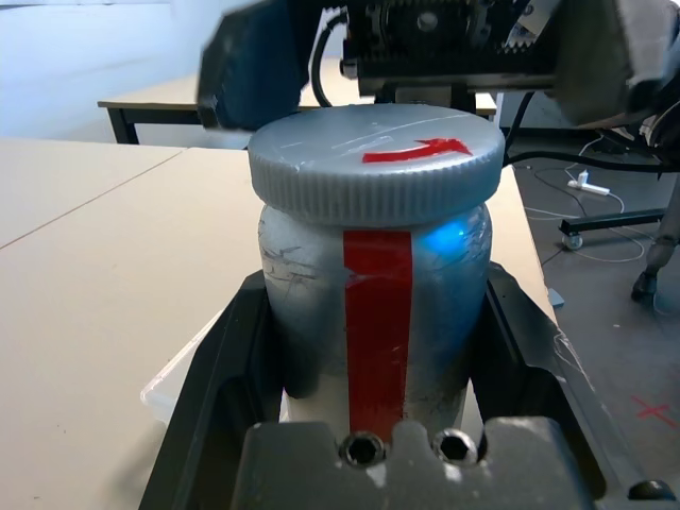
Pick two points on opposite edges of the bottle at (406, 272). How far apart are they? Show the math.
True span ≈ 5.0 cm
Endpoints: (264, 272), (486, 272)
Span in the image = 486 − 264 = 222 px
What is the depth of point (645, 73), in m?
0.08
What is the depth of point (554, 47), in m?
0.13
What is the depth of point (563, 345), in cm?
8.3
